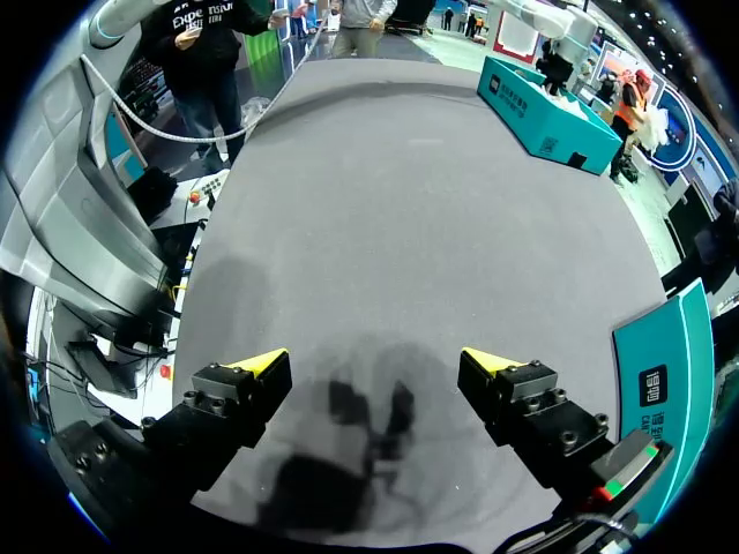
Prompt: Point (x=191, y=159) is how far from the camera?
Response: about 152.9 centimeters

Prompt: Point (x=165, y=268) is how far from the camera?
Response: about 47.4 centimeters

Prompt: Point (x=452, y=77) is how far from the camera?
Response: about 65.0 centimeters

